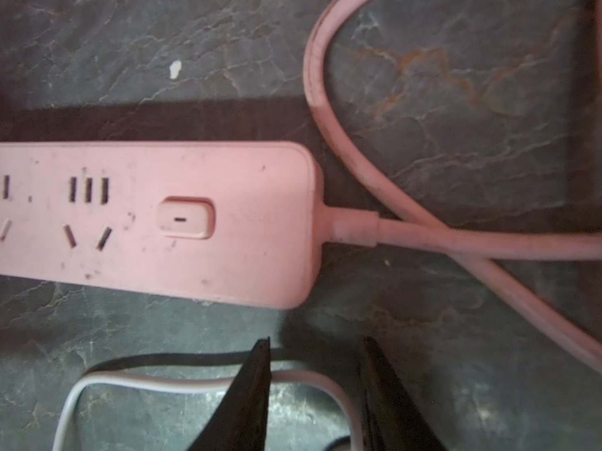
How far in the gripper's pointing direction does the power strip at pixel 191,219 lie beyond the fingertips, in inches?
0.3
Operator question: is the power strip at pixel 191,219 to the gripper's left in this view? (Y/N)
Y
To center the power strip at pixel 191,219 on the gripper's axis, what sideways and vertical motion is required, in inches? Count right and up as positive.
[-1.4, 1.9]
